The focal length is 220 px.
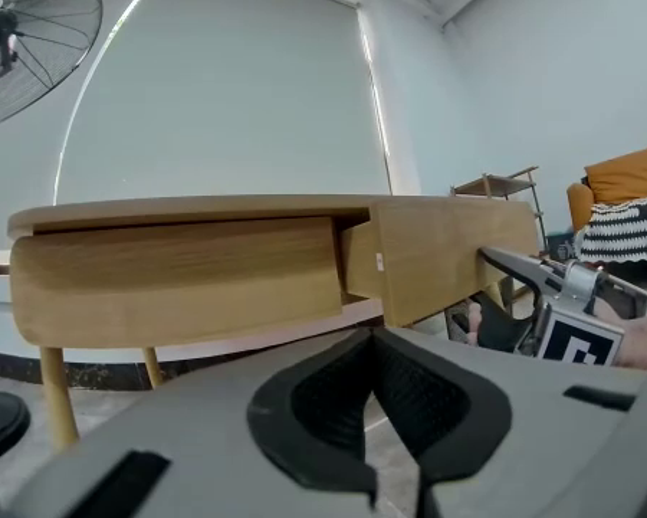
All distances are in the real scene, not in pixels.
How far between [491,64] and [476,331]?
233.9cm

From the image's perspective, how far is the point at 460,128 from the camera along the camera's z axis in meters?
1.205

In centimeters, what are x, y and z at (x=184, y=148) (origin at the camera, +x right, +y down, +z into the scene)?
(-62.9, -45.2, 82.6)

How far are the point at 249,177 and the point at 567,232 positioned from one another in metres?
1.948

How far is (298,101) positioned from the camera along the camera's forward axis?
1004 mm

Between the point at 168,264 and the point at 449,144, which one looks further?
the point at 449,144

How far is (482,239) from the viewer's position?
227 mm

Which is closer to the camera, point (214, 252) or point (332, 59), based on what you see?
point (214, 252)

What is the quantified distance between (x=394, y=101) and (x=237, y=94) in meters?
0.906

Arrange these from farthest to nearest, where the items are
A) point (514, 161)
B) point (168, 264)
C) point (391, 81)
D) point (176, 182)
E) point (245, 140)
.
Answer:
point (514, 161) > point (391, 81) > point (245, 140) > point (176, 182) > point (168, 264)

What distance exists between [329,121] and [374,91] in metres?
0.502

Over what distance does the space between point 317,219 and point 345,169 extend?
96.3 cm

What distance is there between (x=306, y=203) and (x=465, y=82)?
7.518ft

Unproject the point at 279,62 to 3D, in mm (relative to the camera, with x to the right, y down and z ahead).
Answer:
(-307, -1107, 962)

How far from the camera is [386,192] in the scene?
1182 millimetres

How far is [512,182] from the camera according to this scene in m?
0.908

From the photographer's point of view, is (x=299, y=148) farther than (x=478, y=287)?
Yes

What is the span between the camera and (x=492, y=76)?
1.101m

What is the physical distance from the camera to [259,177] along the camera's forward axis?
94.3 cm

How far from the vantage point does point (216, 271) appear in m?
0.212

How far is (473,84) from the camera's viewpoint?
1.275m

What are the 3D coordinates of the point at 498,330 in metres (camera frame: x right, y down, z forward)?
(0.167, 0.078, 0.172)

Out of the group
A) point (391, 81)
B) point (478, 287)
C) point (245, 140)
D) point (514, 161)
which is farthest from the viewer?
point (514, 161)
